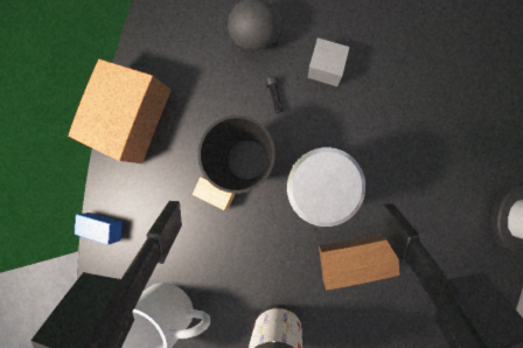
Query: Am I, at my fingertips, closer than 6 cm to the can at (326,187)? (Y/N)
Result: N
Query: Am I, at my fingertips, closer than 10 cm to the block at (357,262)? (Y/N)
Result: N
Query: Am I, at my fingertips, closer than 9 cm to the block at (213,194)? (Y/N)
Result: N
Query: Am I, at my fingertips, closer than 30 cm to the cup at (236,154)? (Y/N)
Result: Y
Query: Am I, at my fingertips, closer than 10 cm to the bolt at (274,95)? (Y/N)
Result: N
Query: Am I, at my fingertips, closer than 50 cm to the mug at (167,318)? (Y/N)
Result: Y
